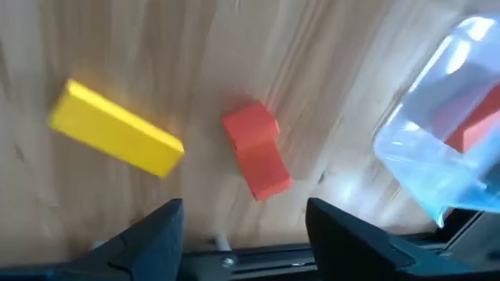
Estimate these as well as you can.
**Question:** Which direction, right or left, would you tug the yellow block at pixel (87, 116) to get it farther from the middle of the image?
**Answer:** Left

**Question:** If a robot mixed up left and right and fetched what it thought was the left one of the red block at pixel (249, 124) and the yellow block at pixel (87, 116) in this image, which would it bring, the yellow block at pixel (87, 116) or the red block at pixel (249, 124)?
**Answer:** The red block

